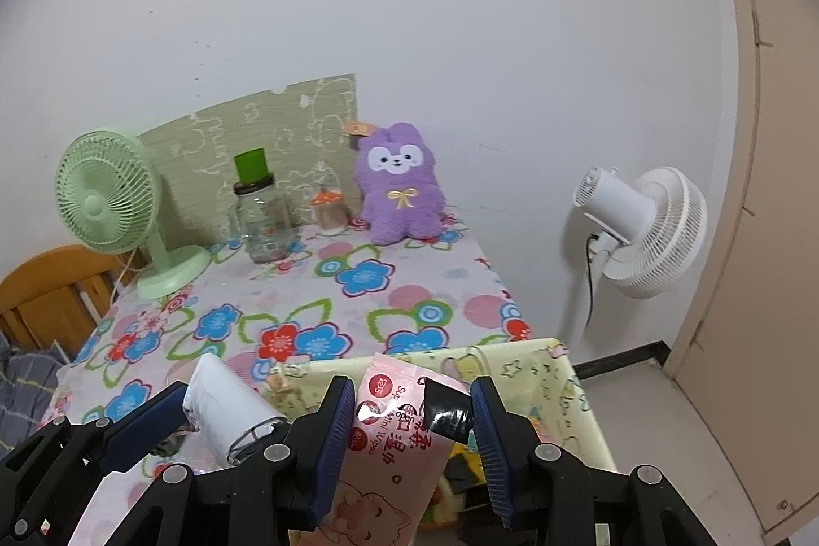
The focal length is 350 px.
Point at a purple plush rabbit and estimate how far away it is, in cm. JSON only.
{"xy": [393, 170], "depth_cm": 53.0}
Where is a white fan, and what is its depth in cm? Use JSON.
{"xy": [651, 221], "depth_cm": 53.5}
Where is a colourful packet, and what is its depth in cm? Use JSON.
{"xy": [393, 463], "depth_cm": 10.8}
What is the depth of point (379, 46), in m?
0.50
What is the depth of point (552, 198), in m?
0.71
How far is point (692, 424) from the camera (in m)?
0.89
